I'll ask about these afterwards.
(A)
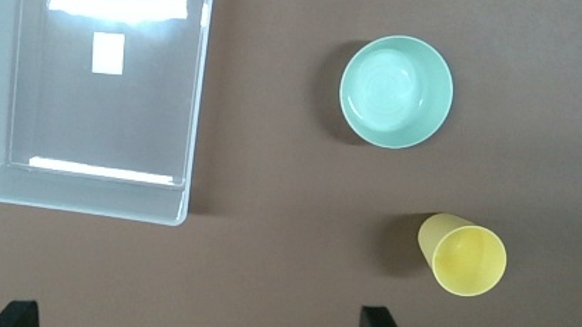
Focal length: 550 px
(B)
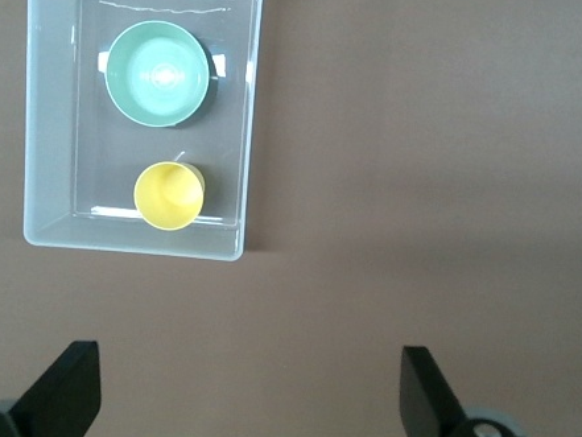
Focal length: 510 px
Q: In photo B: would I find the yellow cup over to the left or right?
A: left
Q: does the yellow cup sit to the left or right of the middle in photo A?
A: right
